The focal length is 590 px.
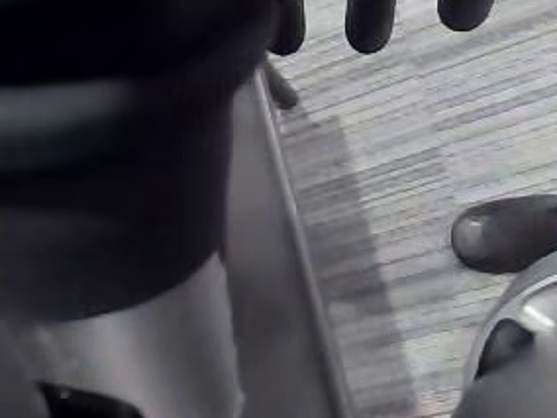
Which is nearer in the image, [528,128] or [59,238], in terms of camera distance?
[59,238]

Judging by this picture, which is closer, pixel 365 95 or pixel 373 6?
pixel 373 6

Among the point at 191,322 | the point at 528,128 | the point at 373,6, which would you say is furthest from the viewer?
the point at 528,128

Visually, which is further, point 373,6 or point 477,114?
point 477,114

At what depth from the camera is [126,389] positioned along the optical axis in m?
0.073

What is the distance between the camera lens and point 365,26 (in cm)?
17.3

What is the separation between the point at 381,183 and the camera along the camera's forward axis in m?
0.621

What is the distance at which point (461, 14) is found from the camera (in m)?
0.166

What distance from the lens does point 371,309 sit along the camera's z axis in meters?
0.615

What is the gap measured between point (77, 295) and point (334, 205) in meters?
0.578

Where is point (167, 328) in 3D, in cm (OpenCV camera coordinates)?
(-1.3, 1.4, 7.1)

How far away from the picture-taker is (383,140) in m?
0.624

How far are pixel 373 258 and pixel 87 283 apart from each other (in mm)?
570

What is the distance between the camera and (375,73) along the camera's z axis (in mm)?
632

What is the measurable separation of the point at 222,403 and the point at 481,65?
23.32 inches

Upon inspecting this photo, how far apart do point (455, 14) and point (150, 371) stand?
13.8 cm

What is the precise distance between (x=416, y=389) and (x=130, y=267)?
0.579 m

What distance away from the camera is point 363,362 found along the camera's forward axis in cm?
61.5

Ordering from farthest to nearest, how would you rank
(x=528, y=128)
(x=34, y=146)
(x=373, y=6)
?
1. (x=528, y=128)
2. (x=373, y=6)
3. (x=34, y=146)

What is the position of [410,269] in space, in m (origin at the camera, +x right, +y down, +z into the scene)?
(0.135, 0.061, 0.606)

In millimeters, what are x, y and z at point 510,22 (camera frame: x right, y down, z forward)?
(239, -192, 601)

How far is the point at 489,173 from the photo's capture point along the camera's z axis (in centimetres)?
60.1
